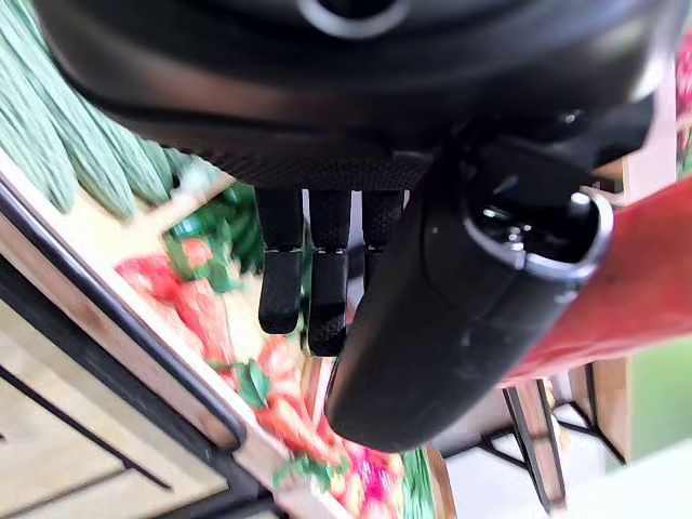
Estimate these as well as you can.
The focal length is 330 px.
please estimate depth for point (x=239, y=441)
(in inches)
about 15.2 inches
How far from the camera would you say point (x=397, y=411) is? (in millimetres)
about 76 millimetres
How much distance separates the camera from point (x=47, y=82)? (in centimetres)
about 31.4 centimetres
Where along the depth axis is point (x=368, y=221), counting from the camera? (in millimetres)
about 135 millimetres
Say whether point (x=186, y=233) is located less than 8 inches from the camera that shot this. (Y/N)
N
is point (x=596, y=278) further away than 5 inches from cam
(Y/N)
N
